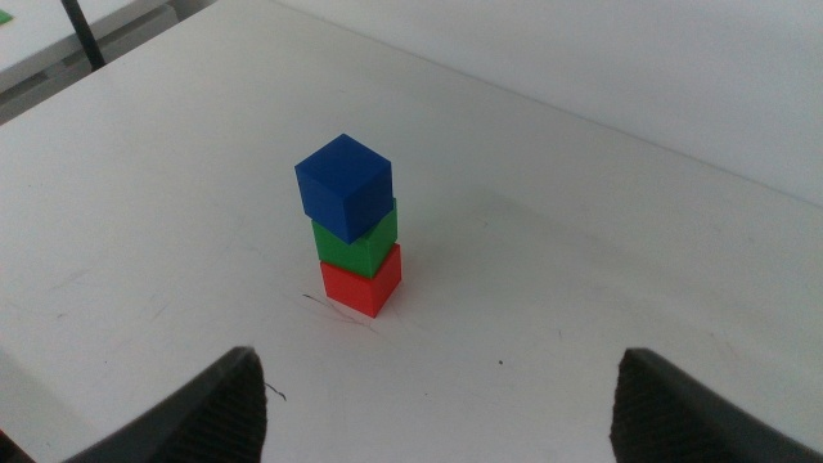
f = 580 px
you're the gripper. is the blue cube at [343, 174] less than 0.62 m from your fingertips? True or false?
Answer: true
Is the red cube at [358, 291] right of the gripper or left of it?
Answer: left
Do I correct left or right to get aligned with the green cube at [358, 256]?
Answer: left
Along the approach direction, how far must the gripper still advance to reach the red cube at [358, 291]?
Answer: approx. 0.344 m
